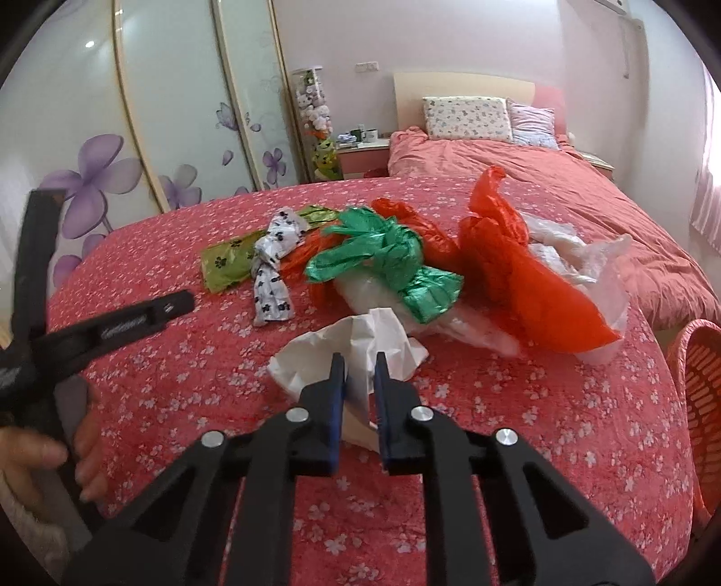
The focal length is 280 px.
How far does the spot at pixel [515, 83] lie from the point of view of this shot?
1.5 m.
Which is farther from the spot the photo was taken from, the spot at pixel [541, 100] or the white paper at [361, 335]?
The spot at pixel [541, 100].
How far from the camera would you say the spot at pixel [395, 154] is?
1.6 m.
